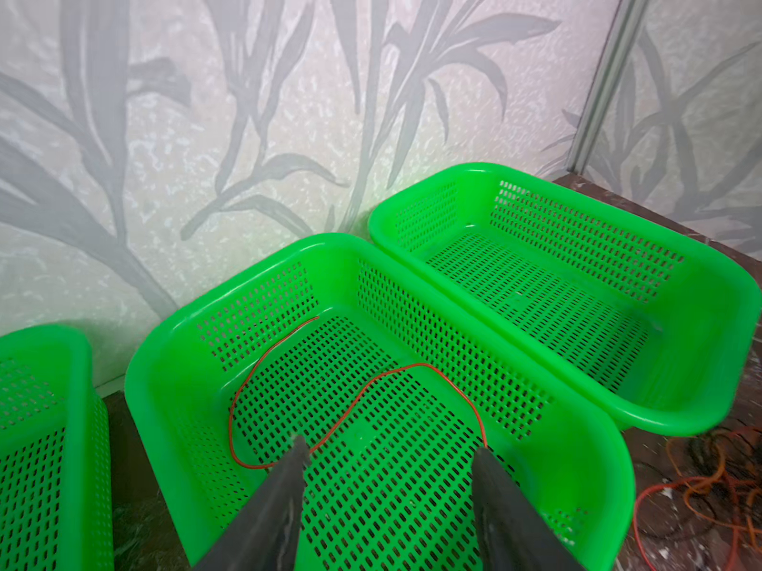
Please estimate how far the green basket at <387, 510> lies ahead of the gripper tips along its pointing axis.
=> ~10.9 cm
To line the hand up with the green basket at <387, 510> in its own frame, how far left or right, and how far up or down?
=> right 0.2 cm, down 20.8 cm
